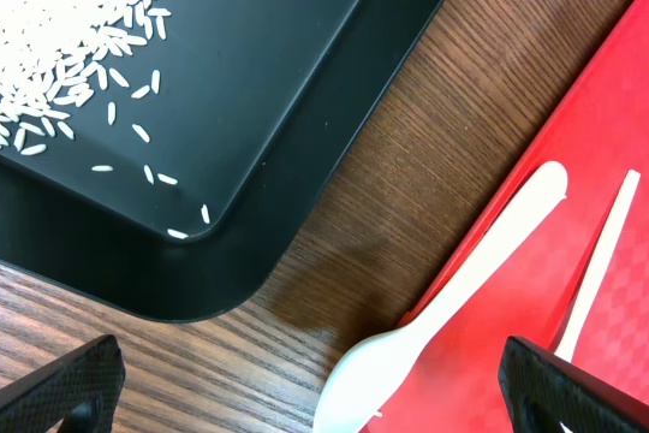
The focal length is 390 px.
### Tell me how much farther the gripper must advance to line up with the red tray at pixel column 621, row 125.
~12.0 cm.

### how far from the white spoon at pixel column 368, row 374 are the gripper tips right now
~6.2 cm.

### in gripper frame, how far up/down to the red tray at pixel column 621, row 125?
Up 2.9 cm.

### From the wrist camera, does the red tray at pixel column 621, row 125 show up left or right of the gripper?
Right.

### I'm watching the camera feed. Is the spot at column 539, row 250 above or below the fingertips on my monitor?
Above.

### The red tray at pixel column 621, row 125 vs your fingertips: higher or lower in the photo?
Higher.

